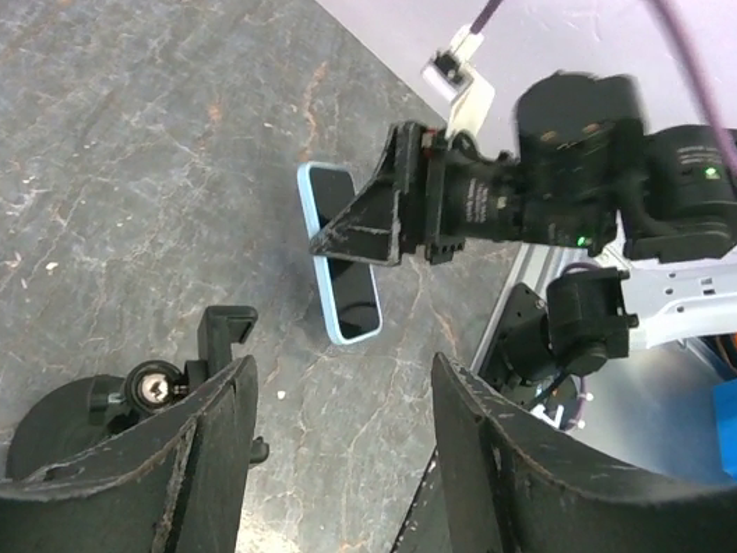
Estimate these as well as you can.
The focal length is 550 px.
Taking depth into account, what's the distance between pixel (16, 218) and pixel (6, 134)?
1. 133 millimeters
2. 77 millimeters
2. 77 millimeters
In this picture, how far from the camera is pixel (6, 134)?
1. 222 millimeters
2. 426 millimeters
2. 426 millimeters
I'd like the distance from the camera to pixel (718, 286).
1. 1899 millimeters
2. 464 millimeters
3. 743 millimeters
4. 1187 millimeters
2. 464 millimeters
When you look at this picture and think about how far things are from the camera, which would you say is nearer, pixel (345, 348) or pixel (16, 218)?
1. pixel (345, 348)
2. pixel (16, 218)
2. pixel (16, 218)
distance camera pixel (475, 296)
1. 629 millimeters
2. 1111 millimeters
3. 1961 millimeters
1. 629 millimeters
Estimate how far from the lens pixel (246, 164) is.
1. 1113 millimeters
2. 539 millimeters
2. 539 millimeters
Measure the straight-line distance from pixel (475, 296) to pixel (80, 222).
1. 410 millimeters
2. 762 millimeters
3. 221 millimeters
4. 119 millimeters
1. 410 millimeters
